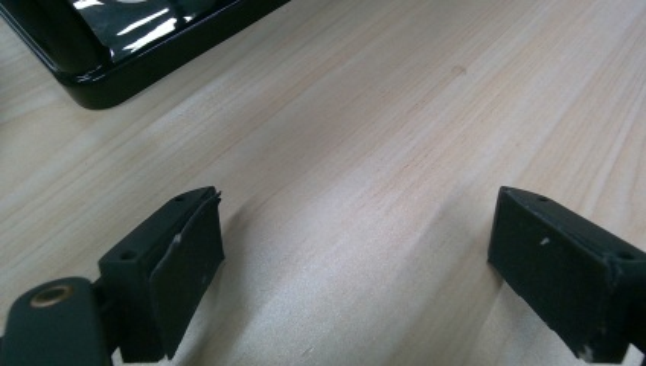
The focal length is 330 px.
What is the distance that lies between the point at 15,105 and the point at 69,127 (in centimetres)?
2.6

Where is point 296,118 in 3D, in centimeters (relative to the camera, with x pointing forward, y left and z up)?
(12.6, 1.0, 2.5)

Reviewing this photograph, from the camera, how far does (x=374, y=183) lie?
114 millimetres

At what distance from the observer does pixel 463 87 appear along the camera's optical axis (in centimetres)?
13.4

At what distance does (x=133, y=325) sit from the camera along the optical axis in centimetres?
6.1

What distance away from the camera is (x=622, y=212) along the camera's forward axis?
0.358ft

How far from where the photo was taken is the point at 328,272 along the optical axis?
0.327 ft

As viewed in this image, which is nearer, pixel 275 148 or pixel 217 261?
pixel 217 261

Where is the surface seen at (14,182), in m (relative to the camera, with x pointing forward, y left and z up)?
(0.112, 0.106, 0.000)

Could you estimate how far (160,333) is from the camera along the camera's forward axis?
2.45 inches

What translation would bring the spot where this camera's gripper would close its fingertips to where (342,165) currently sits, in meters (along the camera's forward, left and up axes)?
(0.003, 0.003, 0.014)

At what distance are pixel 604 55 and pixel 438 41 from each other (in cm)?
7.2

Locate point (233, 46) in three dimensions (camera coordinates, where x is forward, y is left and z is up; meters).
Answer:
(0.144, 0.039, 0.060)

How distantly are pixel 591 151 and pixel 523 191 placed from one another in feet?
0.208

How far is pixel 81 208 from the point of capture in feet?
0.355

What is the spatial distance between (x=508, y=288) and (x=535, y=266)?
0.029 m

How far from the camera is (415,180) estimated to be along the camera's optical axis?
11.4cm

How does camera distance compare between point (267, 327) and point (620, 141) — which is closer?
point (267, 327)

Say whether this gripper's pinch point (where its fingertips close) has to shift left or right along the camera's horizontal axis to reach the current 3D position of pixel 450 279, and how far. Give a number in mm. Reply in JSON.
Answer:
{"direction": "right", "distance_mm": 28}

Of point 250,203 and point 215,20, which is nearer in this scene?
point 250,203

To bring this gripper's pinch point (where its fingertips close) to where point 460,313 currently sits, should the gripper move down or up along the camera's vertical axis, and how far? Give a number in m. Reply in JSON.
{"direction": "down", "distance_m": 0.030}

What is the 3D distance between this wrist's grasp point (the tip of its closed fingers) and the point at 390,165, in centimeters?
2.0

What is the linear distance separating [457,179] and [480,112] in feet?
0.109

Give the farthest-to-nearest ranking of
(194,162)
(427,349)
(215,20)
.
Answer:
1. (215,20)
2. (194,162)
3. (427,349)

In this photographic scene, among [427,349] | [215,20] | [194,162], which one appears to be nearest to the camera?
[427,349]

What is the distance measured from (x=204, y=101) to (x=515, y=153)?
119mm

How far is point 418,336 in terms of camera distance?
0.092 meters
